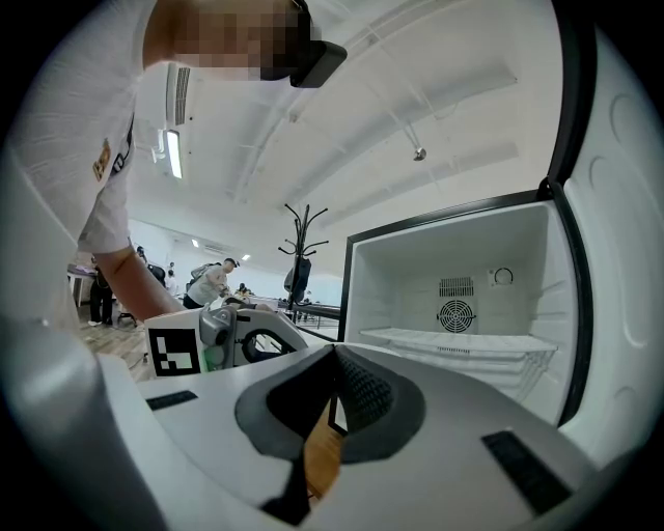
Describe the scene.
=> A wrist or gripper camera looks into an open, empty-looking white fridge or freezer compartment with a wire shelf and a round vent. A person in a white shirt leans in from the left, beside a device with a black-and-white square marker. Behind them is a bright white room with a black coat stand and other people.
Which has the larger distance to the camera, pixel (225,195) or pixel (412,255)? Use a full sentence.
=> Seen from the camera, of pixel (225,195) and pixel (412,255) the further one is pixel (225,195).
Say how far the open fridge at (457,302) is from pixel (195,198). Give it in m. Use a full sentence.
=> The segment joining the open fridge at (457,302) and pixel (195,198) has a length of 6.05 m.
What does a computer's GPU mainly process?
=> Graphics and other parallel calculations.
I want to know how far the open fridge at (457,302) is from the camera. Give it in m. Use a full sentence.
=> The camera is separated from the open fridge at (457,302) by 0.33 m.
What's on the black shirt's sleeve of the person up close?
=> The shirt is white, not black.
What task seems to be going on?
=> Someone seems to be using a hand-held gripper at an open fridge.
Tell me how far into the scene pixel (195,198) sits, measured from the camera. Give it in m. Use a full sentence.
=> From where the picture was taken, pixel (195,198) is about 3.72 m away.
